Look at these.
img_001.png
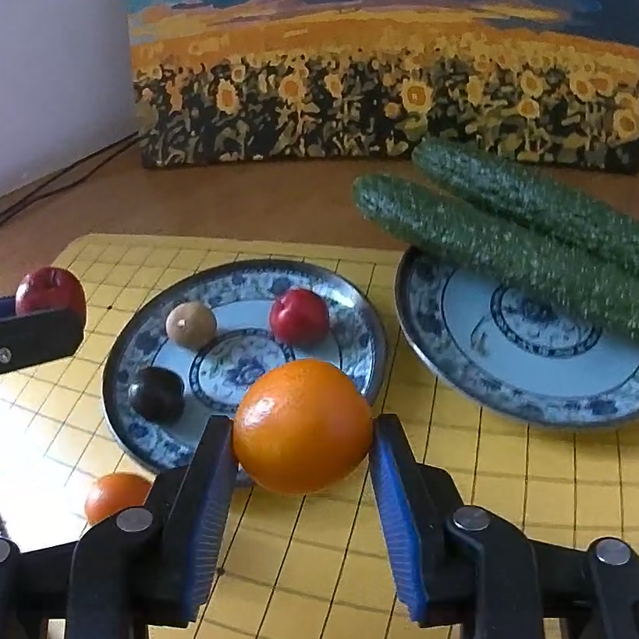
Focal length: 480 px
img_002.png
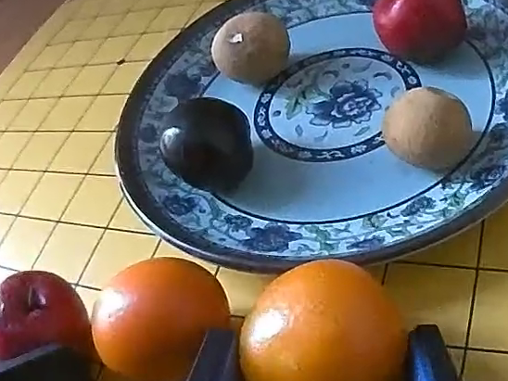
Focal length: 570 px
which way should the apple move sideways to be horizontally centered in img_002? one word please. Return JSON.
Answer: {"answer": "left"}
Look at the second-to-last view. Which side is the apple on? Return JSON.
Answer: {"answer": "left"}
